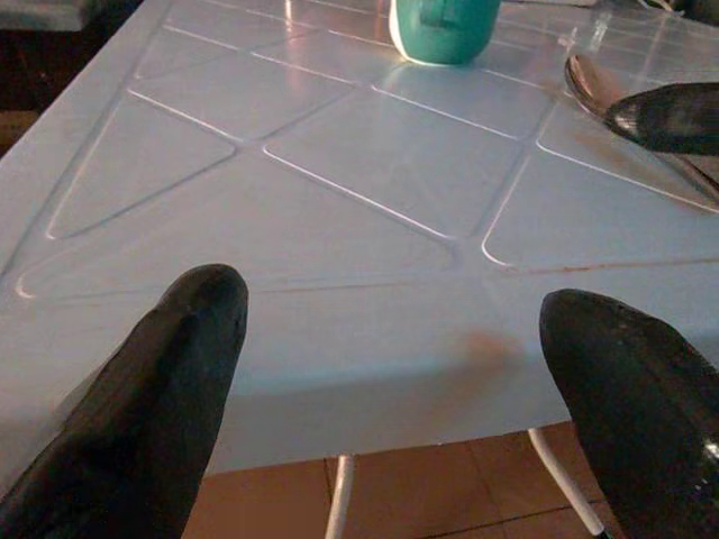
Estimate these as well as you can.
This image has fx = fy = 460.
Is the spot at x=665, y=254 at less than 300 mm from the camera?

yep

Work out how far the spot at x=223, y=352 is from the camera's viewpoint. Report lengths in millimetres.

Roughly 84 mm.

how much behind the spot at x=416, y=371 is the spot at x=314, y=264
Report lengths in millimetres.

Just about 25 mm.

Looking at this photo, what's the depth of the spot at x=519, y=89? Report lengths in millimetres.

Approximately 298 mm.

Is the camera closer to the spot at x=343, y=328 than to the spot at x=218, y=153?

yep

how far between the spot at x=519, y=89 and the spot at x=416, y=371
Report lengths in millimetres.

About 252 mm, straight-line.

